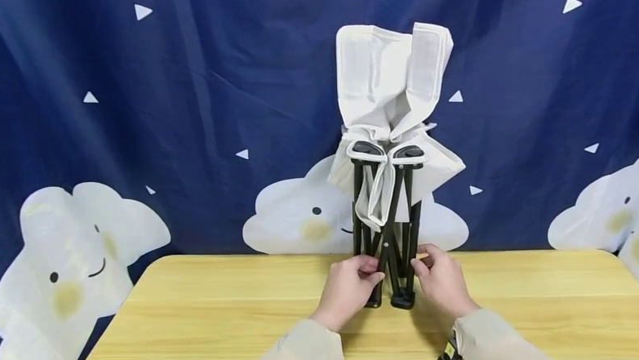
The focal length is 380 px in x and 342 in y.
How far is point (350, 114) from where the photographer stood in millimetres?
570

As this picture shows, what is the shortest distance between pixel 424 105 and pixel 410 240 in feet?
0.874

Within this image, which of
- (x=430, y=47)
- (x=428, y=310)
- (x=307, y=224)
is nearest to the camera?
(x=430, y=47)

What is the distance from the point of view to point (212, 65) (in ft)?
2.120

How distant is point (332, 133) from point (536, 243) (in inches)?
20.16

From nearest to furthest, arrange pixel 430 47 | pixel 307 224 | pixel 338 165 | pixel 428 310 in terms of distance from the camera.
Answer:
1. pixel 430 47
2. pixel 338 165
3. pixel 428 310
4. pixel 307 224

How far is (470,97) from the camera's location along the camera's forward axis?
62.9 centimetres

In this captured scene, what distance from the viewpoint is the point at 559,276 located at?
27.76 inches

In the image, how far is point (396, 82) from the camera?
55.9 cm

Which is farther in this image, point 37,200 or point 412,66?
point 37,200

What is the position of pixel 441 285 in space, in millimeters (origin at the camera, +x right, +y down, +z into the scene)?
(188, 179, 564)

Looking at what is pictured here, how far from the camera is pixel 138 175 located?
78.5cm

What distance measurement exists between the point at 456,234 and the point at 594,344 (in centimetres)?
31.3

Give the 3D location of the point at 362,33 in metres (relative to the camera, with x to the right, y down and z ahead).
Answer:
(0.059, -0.219, 0.518)

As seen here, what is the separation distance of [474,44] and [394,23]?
13.4 cm

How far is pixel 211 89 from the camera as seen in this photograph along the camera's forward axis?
2.185ft

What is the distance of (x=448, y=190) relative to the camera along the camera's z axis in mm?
718

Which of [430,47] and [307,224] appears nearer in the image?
[430,47]

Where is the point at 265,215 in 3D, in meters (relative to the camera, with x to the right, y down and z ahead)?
(-0.106, 0.080, 0.782)

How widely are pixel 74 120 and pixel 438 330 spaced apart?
0.741m

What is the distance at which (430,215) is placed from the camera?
0.755 meters

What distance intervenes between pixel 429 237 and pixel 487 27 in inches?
17.77
